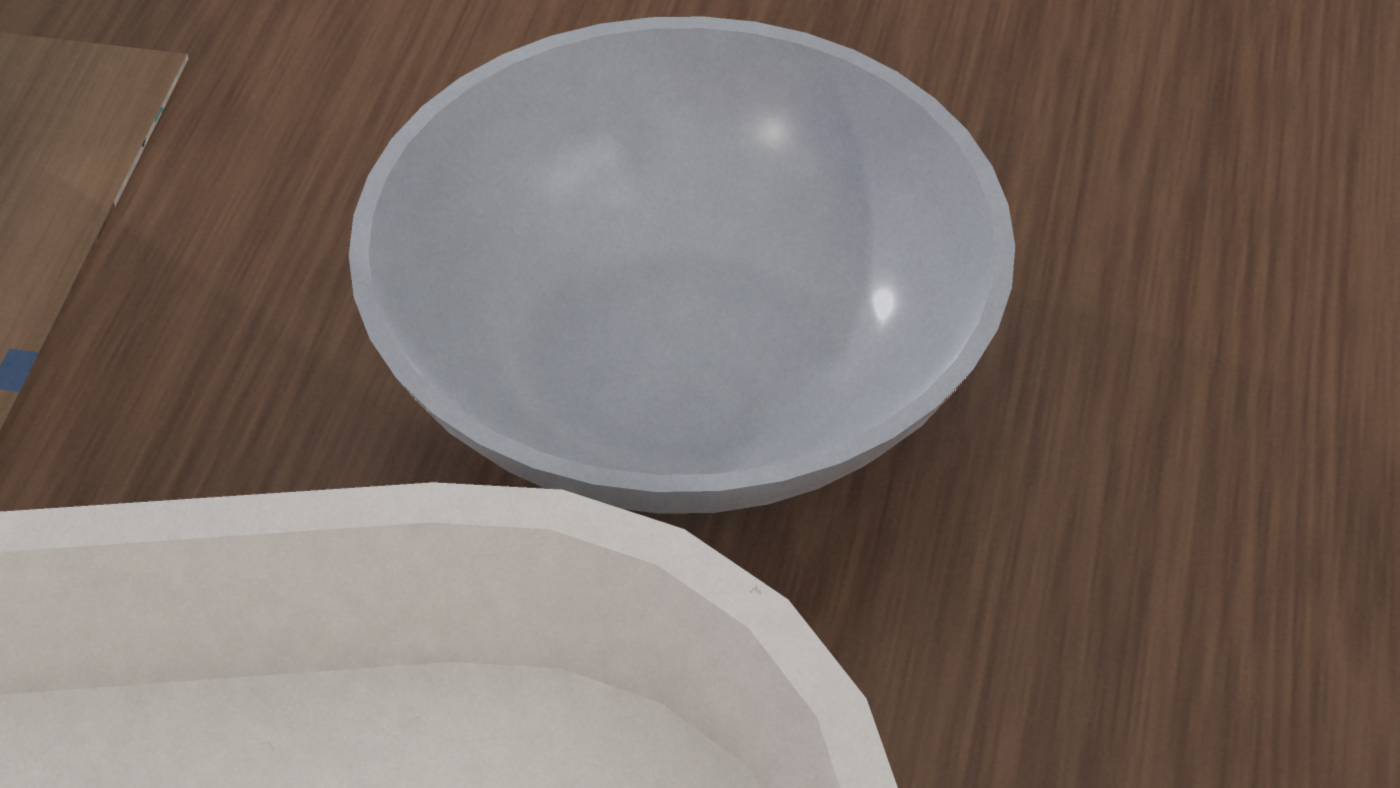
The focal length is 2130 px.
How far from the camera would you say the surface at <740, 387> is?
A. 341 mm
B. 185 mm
A
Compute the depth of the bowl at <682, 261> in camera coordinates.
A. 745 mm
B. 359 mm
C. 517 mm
B
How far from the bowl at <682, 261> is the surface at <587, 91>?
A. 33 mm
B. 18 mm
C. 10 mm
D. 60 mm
A
